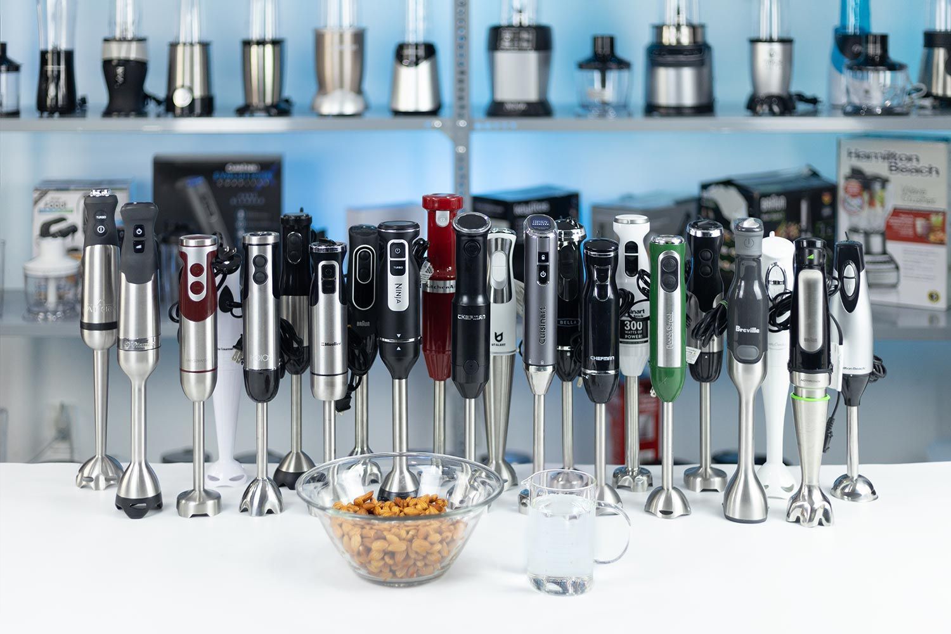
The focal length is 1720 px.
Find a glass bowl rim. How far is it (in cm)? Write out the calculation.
Position in the image: (401, 518)
Endpoints: (294, 487), (503, 485)
Apparent size = sqrt((503 - 294)^2 + (487 - 485)^2) = 209 px
Physical size ≈ 23.2 cm
Distance from the camera = focal length * physical size / apparent size = 1720 * 23.2 / 209 = 190.9 cm
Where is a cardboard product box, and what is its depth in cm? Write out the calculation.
Position in the image: (772, 207)
Endpoints: (700, 212), (835, 203)
Apparent size = sqrt((835 - 700)^2 + (212 - 203)^2) = 135 px
Physical size ≈ 26.7 cm
Distance from the camera = focal length * physical size / apparent size = 1720 * 26.7 / 135 = 340.2 cm
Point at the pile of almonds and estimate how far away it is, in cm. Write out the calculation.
Position in the image: (399, 536)
Endpoints: (333, 531), (462, 541)
Apparent size = sqrt((462 - 333)^2 + (541 - 531)^2) = 129 px
Physical size ≈ 14.4 cm
Distance from the camera = focal length * physical size / apparent size = 1720 * 14.4 / 129 = 192.0 cm
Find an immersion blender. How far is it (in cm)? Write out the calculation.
Position in the image: (139, 348)
Endpoints: (136, 519), (139, 203)
Apparent size = sqrt((139 - 136)^2 + (519 - 203)^2) = 316 px
Physical size ≈ 38.4 cm
Distance from the camera = focal length * physical size / apparent size = 1720 * 38.4 / 316 = 209.0 cm
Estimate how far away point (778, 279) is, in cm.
211.8
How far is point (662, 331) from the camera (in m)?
2.08
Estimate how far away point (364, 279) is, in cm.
210.7
